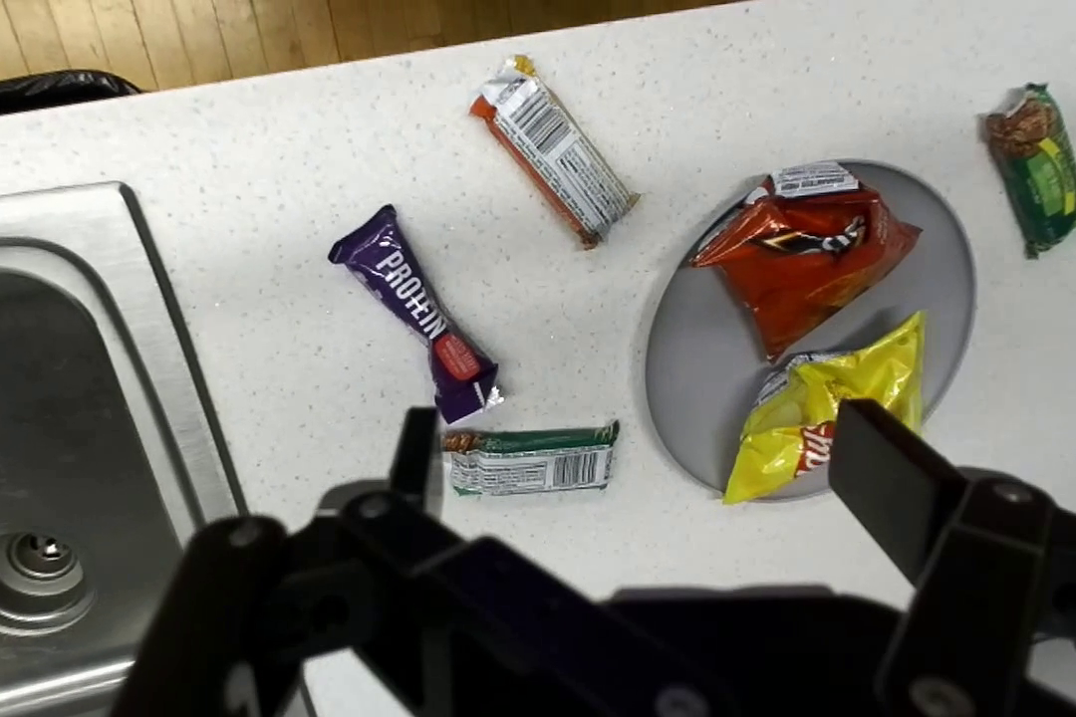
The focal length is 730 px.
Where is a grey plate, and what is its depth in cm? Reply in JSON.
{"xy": [704, 359], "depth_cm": 53.0}
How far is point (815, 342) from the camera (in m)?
0.54
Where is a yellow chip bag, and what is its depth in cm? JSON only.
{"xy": [788, 431], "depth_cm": 52.2}
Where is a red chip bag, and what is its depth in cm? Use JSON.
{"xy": [810, 240], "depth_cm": 43.7}
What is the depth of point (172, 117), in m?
0.41
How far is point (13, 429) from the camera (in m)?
0.58
